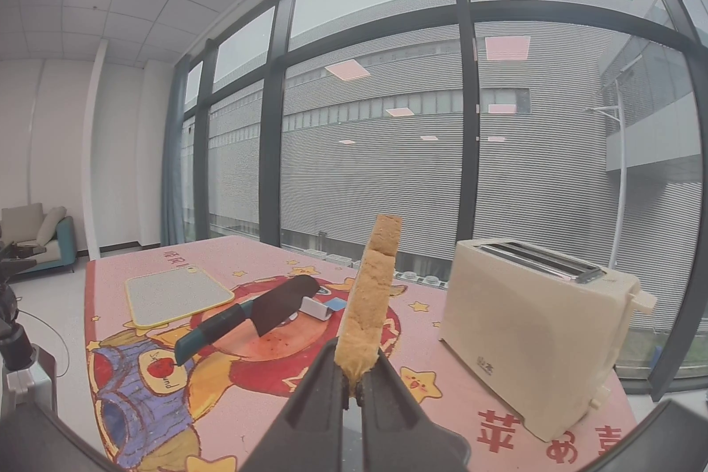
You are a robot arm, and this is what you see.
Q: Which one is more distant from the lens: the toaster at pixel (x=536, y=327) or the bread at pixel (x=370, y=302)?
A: toaster
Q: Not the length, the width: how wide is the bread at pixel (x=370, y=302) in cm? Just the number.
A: 1.6
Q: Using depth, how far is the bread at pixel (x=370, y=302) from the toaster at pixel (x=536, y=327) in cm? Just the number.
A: 20.4
